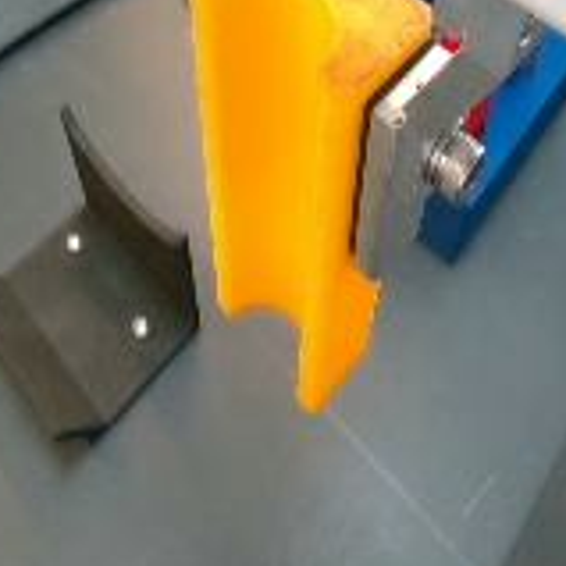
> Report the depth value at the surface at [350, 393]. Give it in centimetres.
35.6
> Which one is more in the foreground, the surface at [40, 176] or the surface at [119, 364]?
surface at [119, 364]
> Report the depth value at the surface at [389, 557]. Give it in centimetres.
31.3
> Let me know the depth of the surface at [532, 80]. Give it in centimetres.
41.7
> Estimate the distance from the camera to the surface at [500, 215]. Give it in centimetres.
42.3
